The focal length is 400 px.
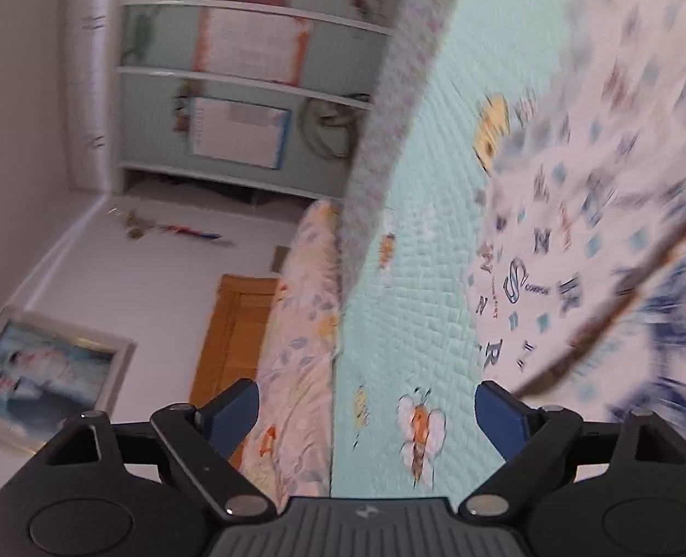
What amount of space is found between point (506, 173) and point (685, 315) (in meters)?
0.213

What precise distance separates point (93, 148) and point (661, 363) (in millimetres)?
3093

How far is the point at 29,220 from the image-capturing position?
2092 millimetres

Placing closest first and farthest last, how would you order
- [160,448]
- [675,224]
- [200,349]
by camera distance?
[160,448] → [675,224] → [200,349]

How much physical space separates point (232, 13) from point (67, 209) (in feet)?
5.739

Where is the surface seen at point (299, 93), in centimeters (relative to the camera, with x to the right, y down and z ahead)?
(-26.6, -107.9, 222.7)

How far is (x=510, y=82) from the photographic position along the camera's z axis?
1.146 ft

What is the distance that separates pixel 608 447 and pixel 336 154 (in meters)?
2.554

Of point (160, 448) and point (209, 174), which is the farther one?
point (209, 174)

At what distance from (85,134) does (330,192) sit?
1798 mm

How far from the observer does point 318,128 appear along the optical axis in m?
2.377

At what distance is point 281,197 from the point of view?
2.944 metres

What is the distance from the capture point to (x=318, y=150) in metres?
2.474

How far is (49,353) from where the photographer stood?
1.644 metres

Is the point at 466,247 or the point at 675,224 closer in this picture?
the point at 675,224

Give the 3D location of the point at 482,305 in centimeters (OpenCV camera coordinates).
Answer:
(11.4, 2.2, 32.2)

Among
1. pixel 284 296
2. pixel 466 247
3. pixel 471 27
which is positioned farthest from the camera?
pixel 284 296

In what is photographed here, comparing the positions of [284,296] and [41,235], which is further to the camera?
[41,235]

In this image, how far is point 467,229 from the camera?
0.413 metres

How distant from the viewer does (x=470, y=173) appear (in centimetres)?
43.1

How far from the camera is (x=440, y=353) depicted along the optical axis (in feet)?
1.410

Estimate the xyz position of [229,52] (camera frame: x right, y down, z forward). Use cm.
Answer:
(-66.8, -129.6, 205.0)

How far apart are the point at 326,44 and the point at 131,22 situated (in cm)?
121.0
